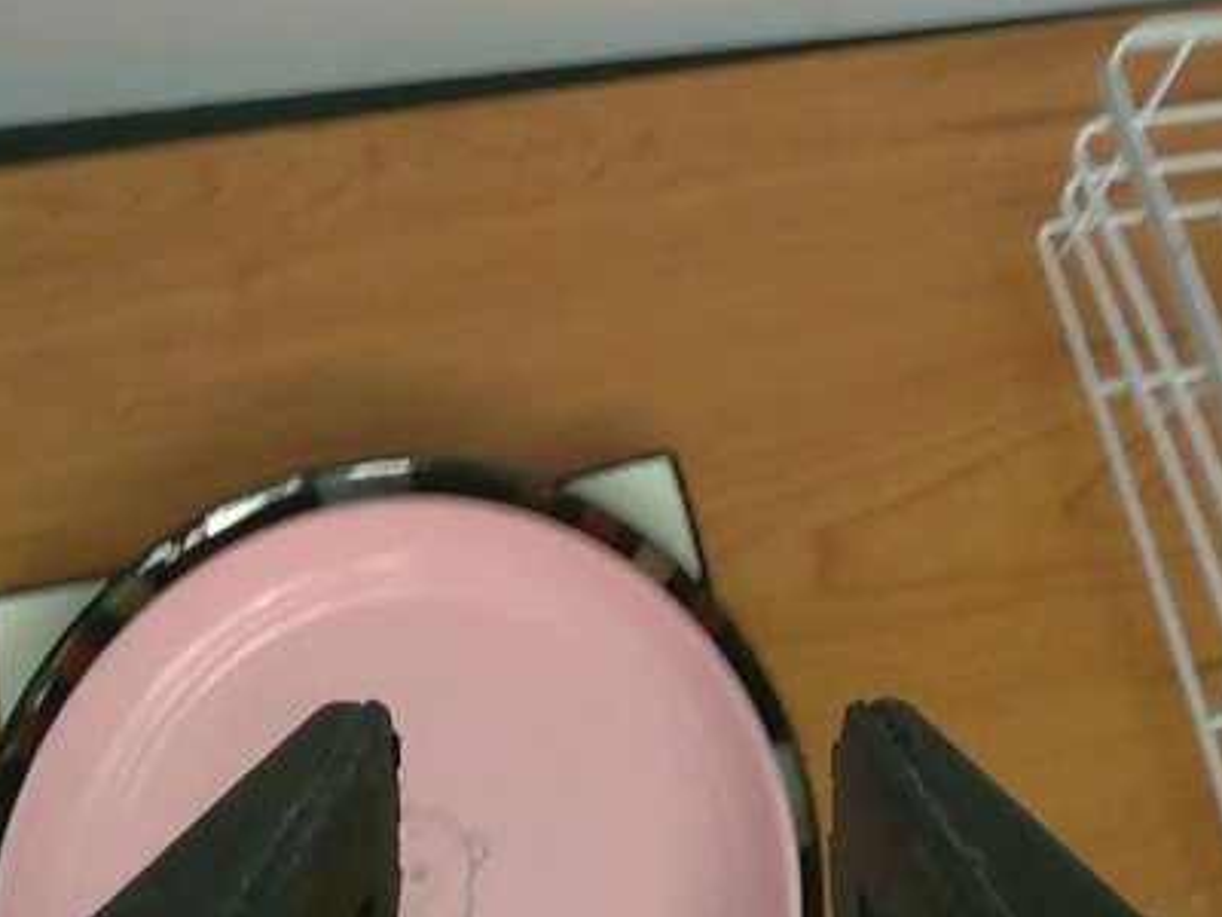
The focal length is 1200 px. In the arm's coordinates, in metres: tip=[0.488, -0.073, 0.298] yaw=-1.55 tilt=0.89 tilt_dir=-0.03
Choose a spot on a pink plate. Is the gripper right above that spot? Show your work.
Pink plate: pixel (600, 881)
Spot straight below the gripper: (553, 873)
Offset right in the image ≈ 0.013 m
Offset up in the image ≈ -0.002 m
Image right, in the arm's axes = (cos(yaw), sin(yaw)) = (cos(-1.55), sin(-1.55)) = (0.021, -1.000)
Image up, in the arm's axes = (-sin(yaw), cos(yaw)) = (1.000, 0.021)
Move = offset right × image right + offset up × image up = 0.013 × (0.021, -1.000) + (-0.002) × (1.000, 0.021) = (-0.002, -0.013) m
New position = tip + move = (0.488, -0.073) + (-0.002, -0.013) = (0.486, -0.086) m
Distance to move = √((-0.002)² + (-0.013)²) = 0.013 m
Lined up (within 0.02 m)? 0.013 < 0.02, so yes
